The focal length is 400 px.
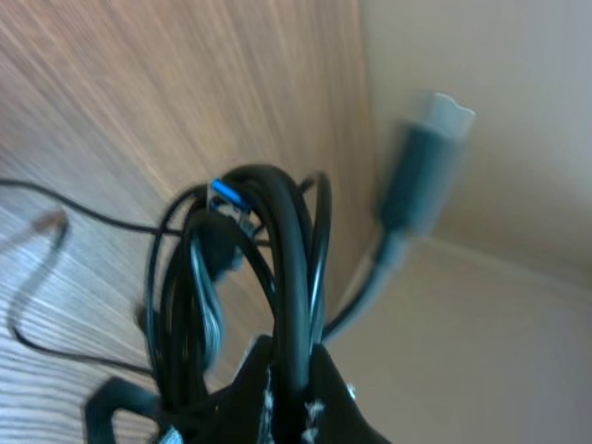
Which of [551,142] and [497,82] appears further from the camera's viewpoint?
[551,142]

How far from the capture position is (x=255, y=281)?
0.534 m

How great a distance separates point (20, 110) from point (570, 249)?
0.856m

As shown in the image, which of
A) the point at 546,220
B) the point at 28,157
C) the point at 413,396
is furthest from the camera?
the point at 413,396

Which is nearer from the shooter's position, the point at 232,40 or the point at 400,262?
the point at 232,40

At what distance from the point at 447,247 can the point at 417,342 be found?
23.2 cm

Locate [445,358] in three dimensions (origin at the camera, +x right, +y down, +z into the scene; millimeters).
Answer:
(300, 273, 799)

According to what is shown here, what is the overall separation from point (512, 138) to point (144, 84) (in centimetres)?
53.7

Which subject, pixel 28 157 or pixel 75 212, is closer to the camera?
pixel 28 157

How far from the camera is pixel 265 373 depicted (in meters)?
0.077

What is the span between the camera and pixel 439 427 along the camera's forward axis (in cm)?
74.0

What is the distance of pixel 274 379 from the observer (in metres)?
0.080

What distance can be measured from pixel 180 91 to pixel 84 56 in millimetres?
85

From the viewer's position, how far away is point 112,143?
11.35 inches

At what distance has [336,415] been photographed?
0.062 metres

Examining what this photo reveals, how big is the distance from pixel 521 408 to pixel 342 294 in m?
0.395

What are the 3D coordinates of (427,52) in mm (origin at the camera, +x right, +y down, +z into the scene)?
(181, -234, 552)

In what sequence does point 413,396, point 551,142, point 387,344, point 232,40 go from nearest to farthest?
point 232,40 < point 551,142 < point 413,396 < point 387,344

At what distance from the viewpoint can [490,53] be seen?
513mm

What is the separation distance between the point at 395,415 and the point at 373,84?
60.9cm

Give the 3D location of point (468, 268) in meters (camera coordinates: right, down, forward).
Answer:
(0.380, 0.102, 0.884)

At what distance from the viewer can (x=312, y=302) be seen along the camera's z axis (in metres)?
0.089

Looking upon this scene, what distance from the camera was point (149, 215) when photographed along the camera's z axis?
341mm
